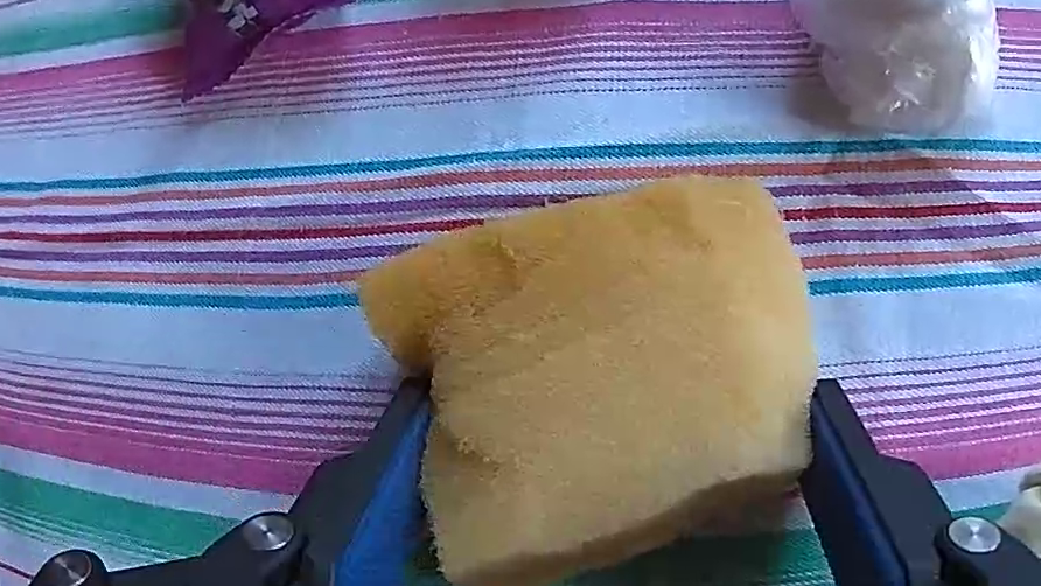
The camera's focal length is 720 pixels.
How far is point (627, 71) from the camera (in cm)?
15.7
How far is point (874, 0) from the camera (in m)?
0.135
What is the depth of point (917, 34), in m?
0.132
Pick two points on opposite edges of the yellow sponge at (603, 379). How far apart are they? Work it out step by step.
Actual span ≈ 6.4 cm
Edge pixels: (432, 432), (810, 317)
Span in the image = sqrt((810 - 432)^2 + (432 - 317)^2) = 395 px
